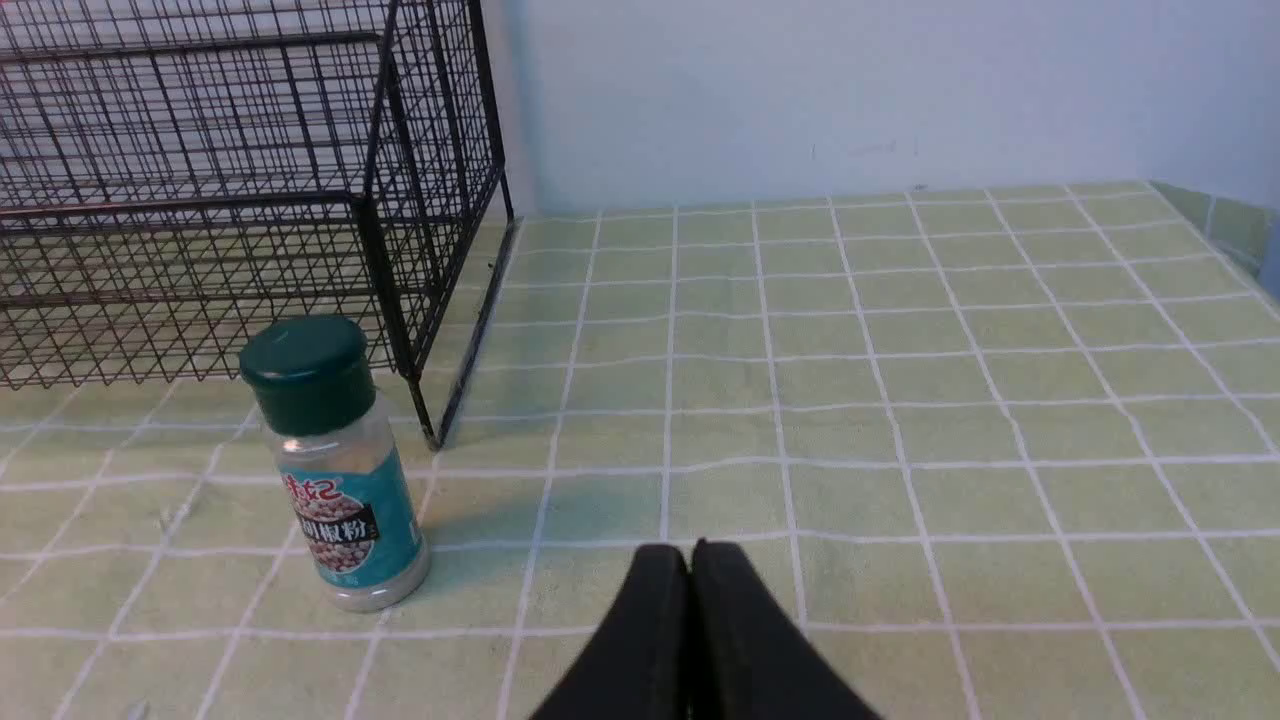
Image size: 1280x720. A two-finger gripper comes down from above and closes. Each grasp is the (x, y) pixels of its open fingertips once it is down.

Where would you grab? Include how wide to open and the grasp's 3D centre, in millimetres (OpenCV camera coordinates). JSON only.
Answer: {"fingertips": [[229, 451], [418, 393]], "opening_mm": 60, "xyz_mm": [-107, 15, 294]}

